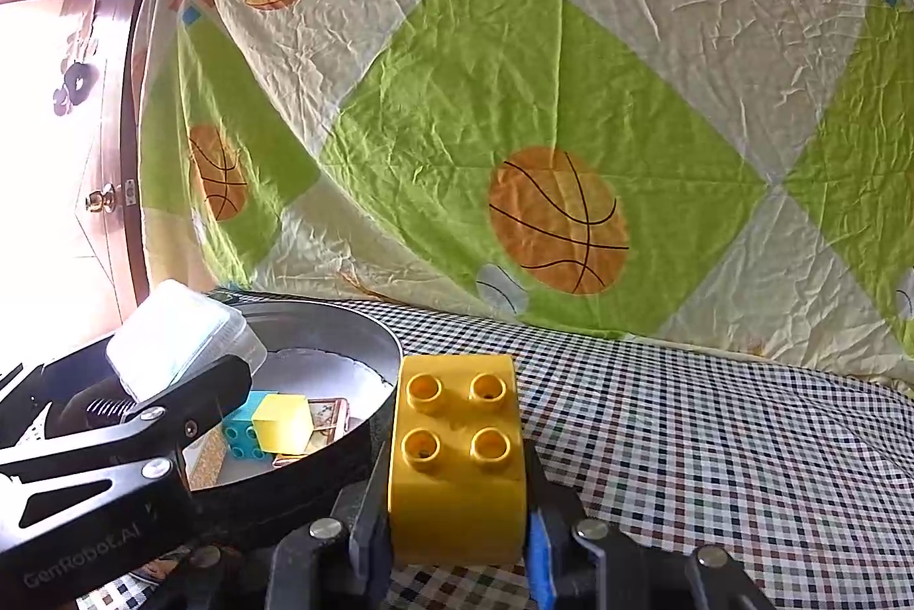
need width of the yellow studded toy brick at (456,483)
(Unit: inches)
1.2 inches
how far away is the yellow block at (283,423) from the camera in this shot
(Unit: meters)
0.221 meters
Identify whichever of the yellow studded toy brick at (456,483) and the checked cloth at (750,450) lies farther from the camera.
the checked cloth
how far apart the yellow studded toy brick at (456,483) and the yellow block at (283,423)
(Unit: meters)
0.168 meters
